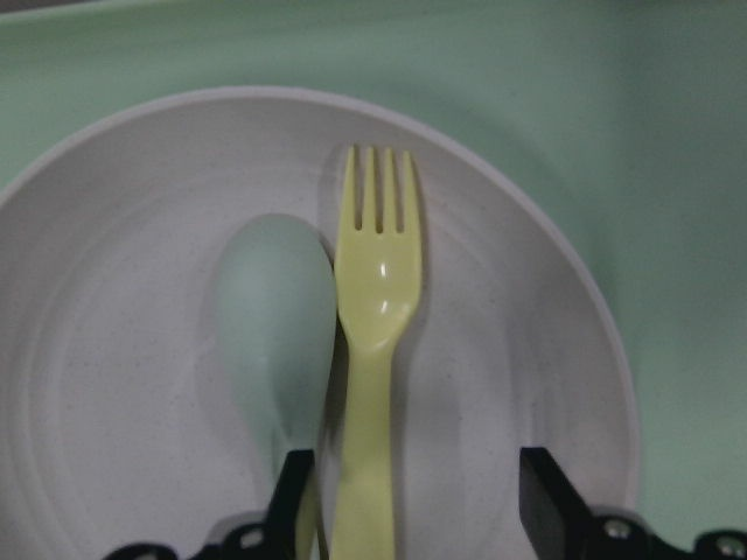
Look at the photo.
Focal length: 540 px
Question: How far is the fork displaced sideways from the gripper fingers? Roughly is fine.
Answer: 11 mm left

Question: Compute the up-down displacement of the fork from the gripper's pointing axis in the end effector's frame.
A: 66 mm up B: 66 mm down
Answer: A

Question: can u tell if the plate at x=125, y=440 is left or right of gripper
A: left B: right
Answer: A

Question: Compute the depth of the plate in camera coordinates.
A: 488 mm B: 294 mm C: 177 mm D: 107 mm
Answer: C

